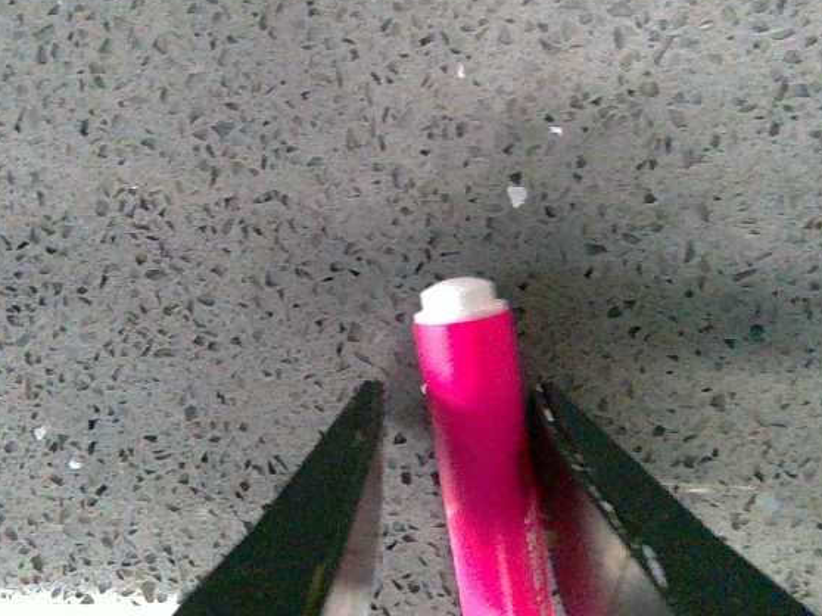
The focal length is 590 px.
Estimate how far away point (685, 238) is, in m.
0.10
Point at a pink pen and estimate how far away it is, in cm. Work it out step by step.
Position in the image: (464, 336)
Edge pixels: (436, 457), (526, 443)
Size in the image = √((526 - 436)² + (457 - 443)²) = 91 px
Physical size ≈ 1.4 cm
Distance from the camera = focal length · physical size / size in the image = 590 · 1.4 / 91 = 9.1 cm
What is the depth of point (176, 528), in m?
0.11
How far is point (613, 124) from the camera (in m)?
0.10
